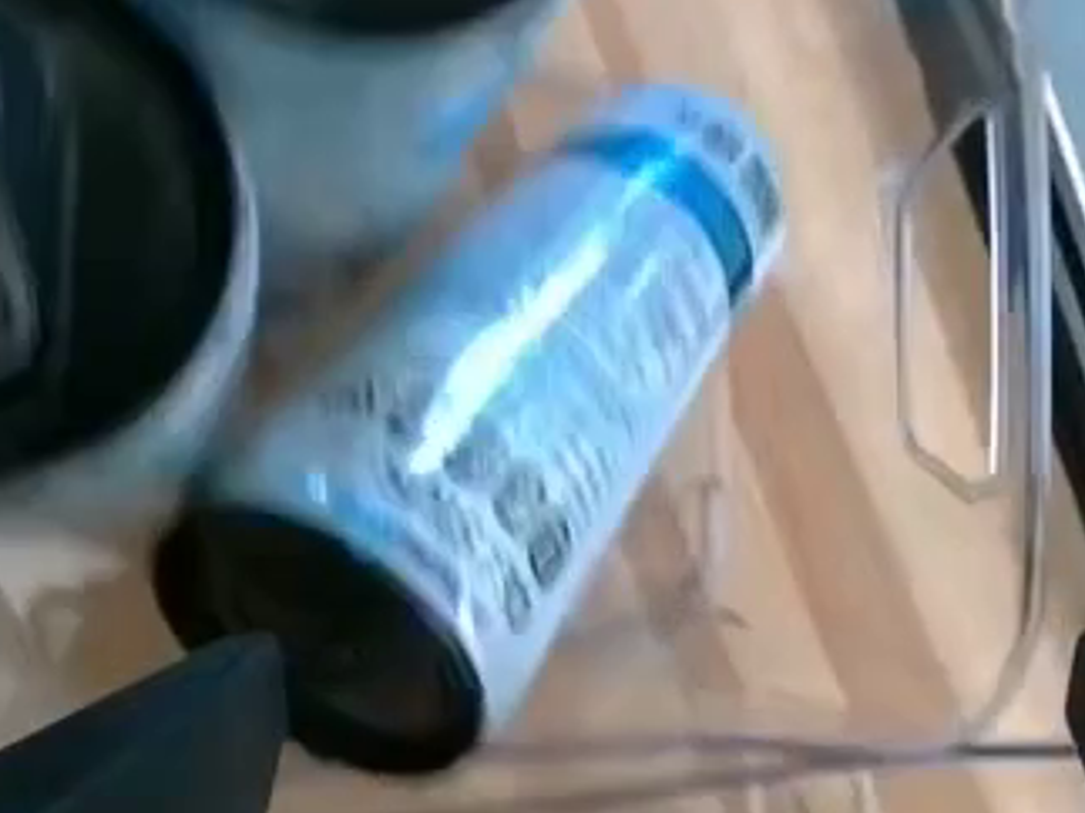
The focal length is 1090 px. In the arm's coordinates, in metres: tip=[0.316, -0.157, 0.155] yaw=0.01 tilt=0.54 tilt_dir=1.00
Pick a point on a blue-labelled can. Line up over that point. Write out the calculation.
Blue-labelled can: pixel (498, 435)
Spot straight below the gripper: (548, 641)
Gap right in the image ≈ -0.008 m
Gap up in the image ≈ 0.030 m
Image right, in the arm's axes = (cos(yaw), sin(yaw)) = (cos(0.01), sin(0.01)) = (1.000, 0.010)
Image up, in the arm's axes = (-sin(yaw), cos(yaw)) = (-0.010, 1.000)
Move = gap right × image right + gap up × image up = -0.008 × (1.000, 0.010) + 0.030 × (-0.010, 1.000) = (-0.008, 0.030) m
New position = tip + move = (0.316, -0.157) + (-0.008, 0.030) = (0.308, -0.127) m
Distance to move = √((-0.008)² + 0.030²) = 0.031 m
Lined up before the move (within 0.02 m)? 0.031 ≥ 0.02, so no
